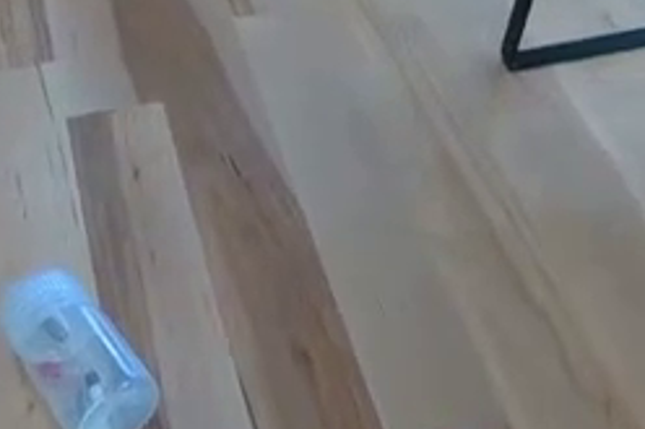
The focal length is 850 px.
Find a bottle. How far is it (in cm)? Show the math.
Position in the image: (89, 375)
Edge pixels: (34, 386), (118, 330)
Apparent size = √((118 − 34)² + (386 − 330)²) = 101 px
True size ≈ 3.7 cm
Distance from the camera = focal length × true size ÷ apparent size = 850 × 3.7 ÷ 101 = 31.1 cm
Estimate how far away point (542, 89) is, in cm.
38.0
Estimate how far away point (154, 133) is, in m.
0.371
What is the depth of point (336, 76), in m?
0.388
